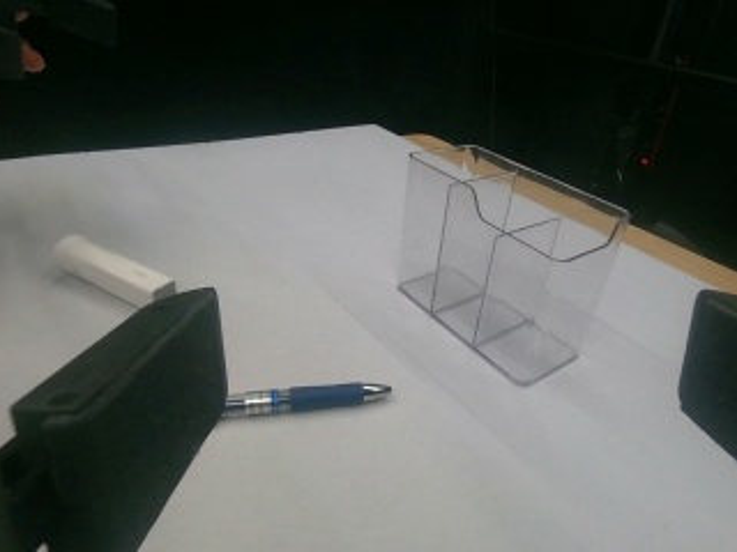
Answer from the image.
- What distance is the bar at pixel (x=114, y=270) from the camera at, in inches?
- 12.8 in
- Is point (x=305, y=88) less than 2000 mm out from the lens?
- yes
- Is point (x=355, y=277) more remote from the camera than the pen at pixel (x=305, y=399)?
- yes
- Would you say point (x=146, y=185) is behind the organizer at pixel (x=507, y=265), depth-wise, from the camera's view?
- yes
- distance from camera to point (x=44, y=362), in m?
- 0.283 m
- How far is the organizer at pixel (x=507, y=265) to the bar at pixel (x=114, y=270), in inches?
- 9.6 in
